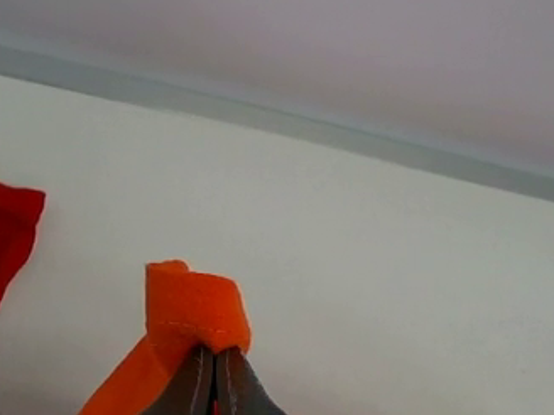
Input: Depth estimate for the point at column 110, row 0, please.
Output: 41.6 cm
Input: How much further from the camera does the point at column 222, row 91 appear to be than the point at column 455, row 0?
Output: 8.2 cm
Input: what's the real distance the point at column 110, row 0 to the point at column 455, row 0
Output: 20.5 cm
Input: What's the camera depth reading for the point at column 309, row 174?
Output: 46.3 cm
